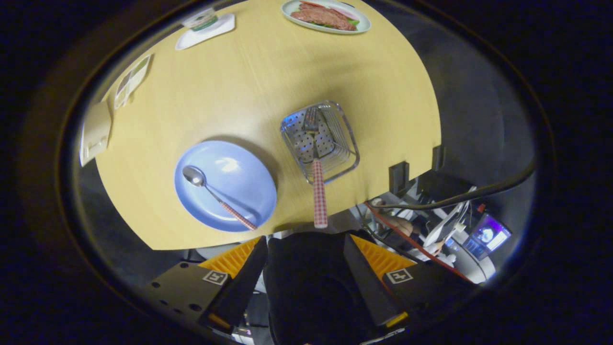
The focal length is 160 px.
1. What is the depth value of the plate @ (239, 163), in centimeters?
It's about 26.1 cm away.
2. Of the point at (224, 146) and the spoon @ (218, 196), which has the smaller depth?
I'd say the point at (224, 146).
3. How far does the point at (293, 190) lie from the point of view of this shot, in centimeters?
It's 31.7 cm away.
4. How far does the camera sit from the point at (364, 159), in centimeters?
Approximately 31.8 cm.
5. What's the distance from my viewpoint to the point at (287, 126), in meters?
It's roughly 0.256 m from the lens.
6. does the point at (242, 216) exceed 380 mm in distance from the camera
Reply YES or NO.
NO
